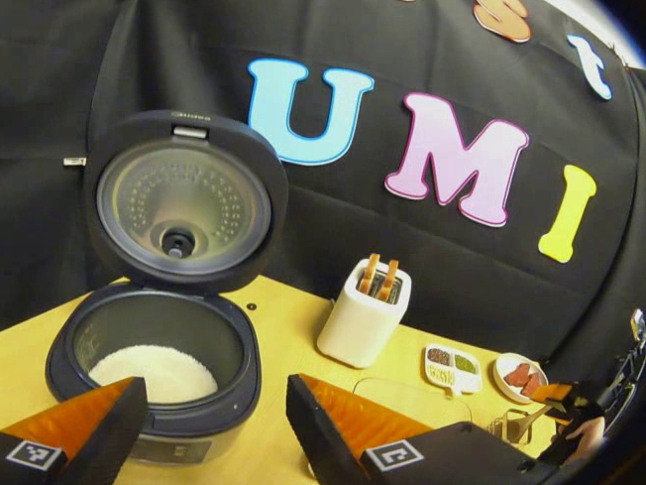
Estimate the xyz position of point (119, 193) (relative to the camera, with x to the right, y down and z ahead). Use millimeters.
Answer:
(-227, -64, 300)

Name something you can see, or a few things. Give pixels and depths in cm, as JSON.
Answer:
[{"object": "dark round rice cooker", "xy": [156, 369], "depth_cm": 35.1}]

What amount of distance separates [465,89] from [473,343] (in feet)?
2.604

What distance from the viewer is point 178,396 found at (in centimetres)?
32.5

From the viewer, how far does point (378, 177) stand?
0.789m

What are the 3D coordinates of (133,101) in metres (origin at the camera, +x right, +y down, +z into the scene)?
(-0.579, -0.535, 0.797)

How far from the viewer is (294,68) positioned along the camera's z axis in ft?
2.417

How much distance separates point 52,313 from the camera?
1.361 feet

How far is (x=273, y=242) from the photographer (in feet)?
1.220

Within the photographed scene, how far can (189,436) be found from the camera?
205mm

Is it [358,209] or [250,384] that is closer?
[250,384]

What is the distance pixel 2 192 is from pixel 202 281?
2.344 ft

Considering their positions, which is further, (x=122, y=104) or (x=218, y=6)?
(x=122, y=104)

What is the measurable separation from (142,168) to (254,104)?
23.42 inches

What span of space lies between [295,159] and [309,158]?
0.121 feet

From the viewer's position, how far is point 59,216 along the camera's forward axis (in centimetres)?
73.9

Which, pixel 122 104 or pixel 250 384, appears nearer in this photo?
pixel 250 384

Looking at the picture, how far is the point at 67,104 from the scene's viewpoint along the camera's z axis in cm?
64.4
